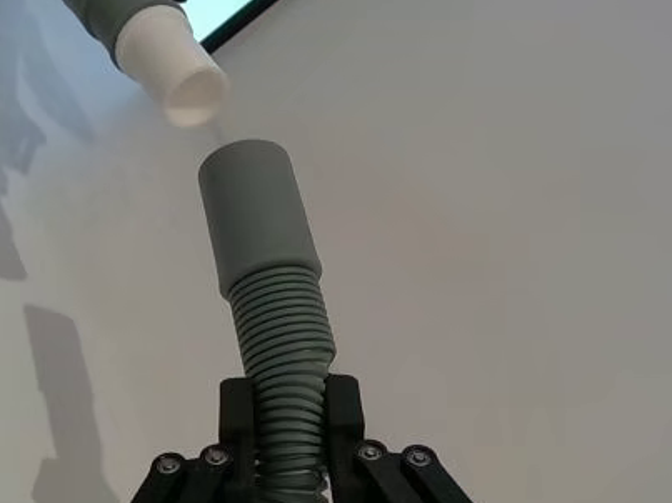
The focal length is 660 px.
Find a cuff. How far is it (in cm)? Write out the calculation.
Pixel: (255, 214)
Endpoints: (208, 224), (302, 202)
Size in pixels = √((302 − 208)² + (224 − 202)²) = 97 px
Real size ≈ 2.8 cm
Distance = focal length × real size ÷ size in pixels = 660 × 2.8 ÷ 97 = 19.1 cm
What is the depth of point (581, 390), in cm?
66.1
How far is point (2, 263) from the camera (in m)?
0.33
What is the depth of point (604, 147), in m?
0.84
